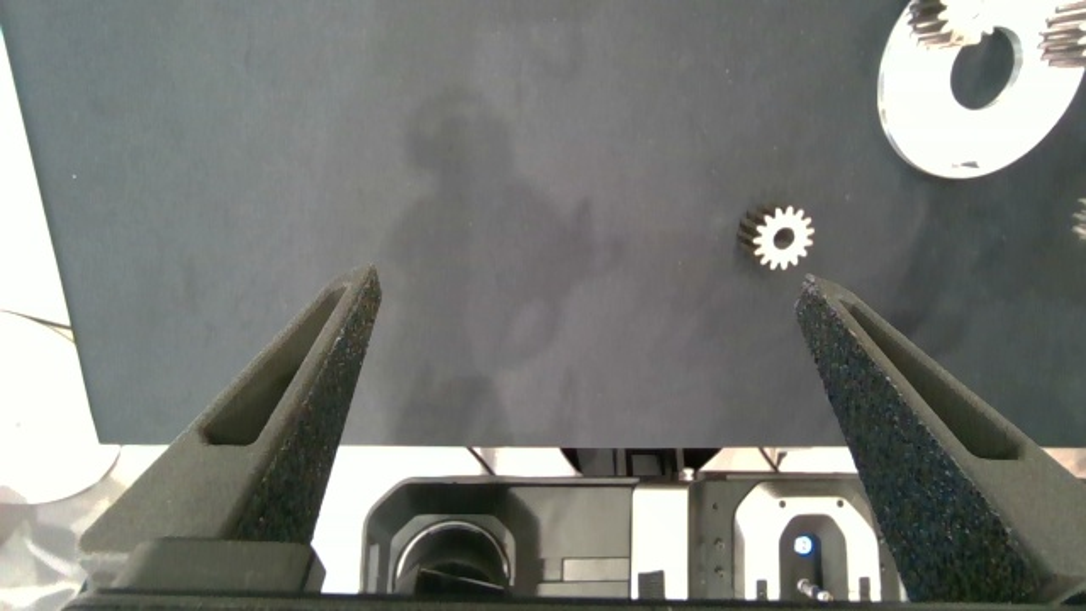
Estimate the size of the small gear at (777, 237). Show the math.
Real span ≈ 4.5 cm
Opposite edges: (740, 240), (811, 236)
Apparent span = √((811 − 740)² + (240 − 236)²) = 71 px
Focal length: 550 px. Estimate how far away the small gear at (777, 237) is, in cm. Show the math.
Distance = focal length × real span ÷ apparent span = 550 × 4.5 ÷ 71 = 34.9 cm
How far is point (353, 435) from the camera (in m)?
0.402
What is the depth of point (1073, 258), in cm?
41.3
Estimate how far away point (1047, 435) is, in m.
0.466
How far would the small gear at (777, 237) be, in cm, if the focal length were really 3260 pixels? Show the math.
Distance = focal length × real span ÷ apparent span = 3260 × 4.5 ÷ 71 = 206.6 cm
